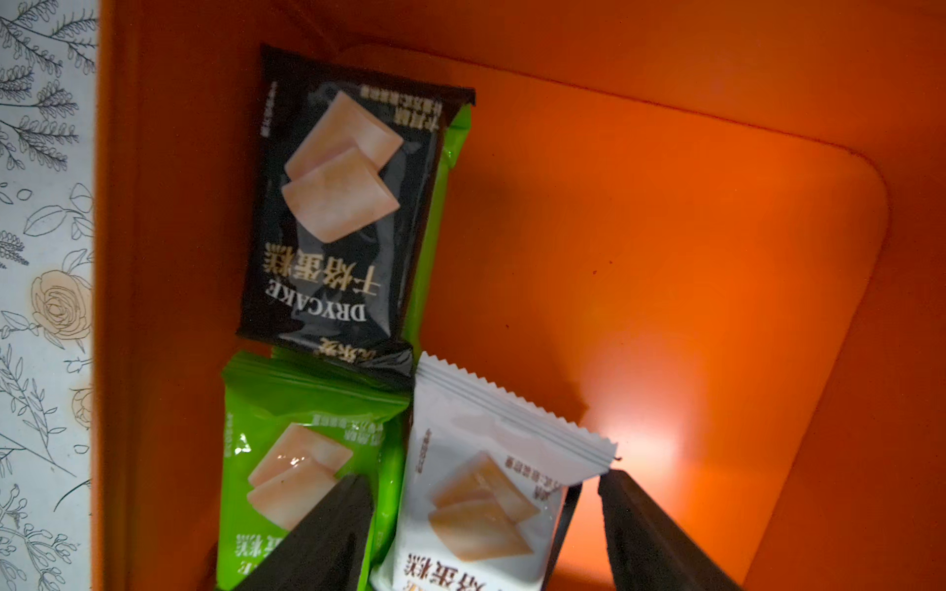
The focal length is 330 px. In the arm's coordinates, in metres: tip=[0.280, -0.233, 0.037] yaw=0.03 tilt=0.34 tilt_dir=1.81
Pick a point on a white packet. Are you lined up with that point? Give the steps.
White packet: at (497, 458)
Spot straight below the gripper: (479, 485)
Error right in the picture ≈ 0.004 m
Error up in the picture ≈ 0.012 m
Picture right, in the arm's axes = (cos(yaw), sin(yaw)) = (cos(0.03), sin(0.03)) = (1.000, 0.030)
Picture up, in the arm's axes = (-sin(yaw), cos(yaw)) = (-0.030, 1.000)
Move = error right · picture right + error up · picture up = 0.004 · (1.000, 0.030) + 0.012 · (-0.030, 1.000) = (0.004, 0.012) m
Target = tip + move = (0.280, -0.233) + (0.004, 0.012) = (0.284, -0.221) m
Length of the move = √(0.004² + 0.012²) = 0.013 m
Lined up (within 0.02 m)? 0.013 < 0.02, so yes
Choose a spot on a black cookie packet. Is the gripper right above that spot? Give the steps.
Black cookie packet: at (356, 130)
Spot straight below the gripper: (479, 485)
Error right in the picture ≈ -0.029 m
Error up in the picture ≈ 0.089 m
Picture right, in the arm's axes = (cos(yaw), sin(yaw)) = (cos(0.03), sin(0.03)) = (1.000, 0.030)
Picture up, in the arm's axes = (-sin(yaw), cos(yaw)) = (-0.030, 1.000)
Move = error right · picture right + error up · picture up = -0.029 · (1.000, 0.030) + 0.089 · (-0.030, 1.000) = (-0.032, 0.088) m
Target = tip + move = (0.280, -0.233) + (-0.032, 0.088) = (0.248, -0.145) m
Length of the move = √((-0.032)² + 0.088²) = 0.094 m
Lined up (within 0.02 m)? 0.094 ≥ 0.02, so no
